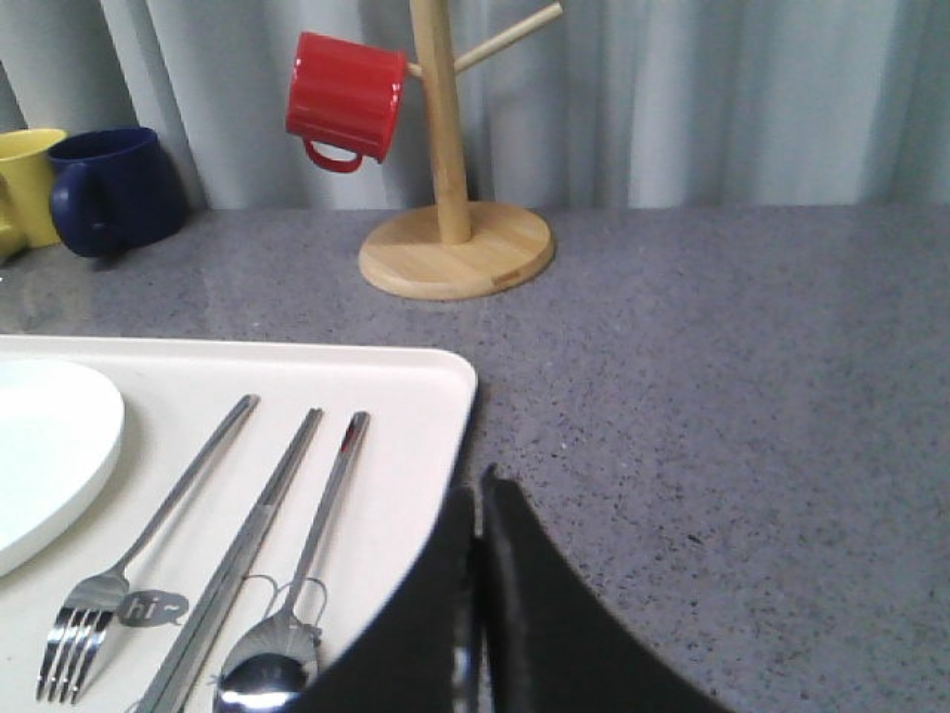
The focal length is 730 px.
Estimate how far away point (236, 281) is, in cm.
55.0
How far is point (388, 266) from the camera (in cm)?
52.8
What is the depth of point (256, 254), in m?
0.587
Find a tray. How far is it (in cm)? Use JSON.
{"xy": [180, 385], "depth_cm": 43.8}
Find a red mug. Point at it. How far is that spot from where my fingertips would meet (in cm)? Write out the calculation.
Where the fingertips would meet: pixel (489, 540), depth ≈ 11.7 cm
Red mug: pixel (345, 100), depth ≈ 45.6 cm
Ahead = object depth - fingertip depth = 45.6 - 11.7 = 33.9 cm
Right of the fingertips ≈ -8.1 cm
Down from the fingertips ≈ -18.0 cm
Distance = √(ahead² + right² + down²) = √(33.9² + (-8.1)² + (-18.0)²) = 39.2 cm
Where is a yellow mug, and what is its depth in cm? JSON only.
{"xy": [27, 226], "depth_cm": 62.3}
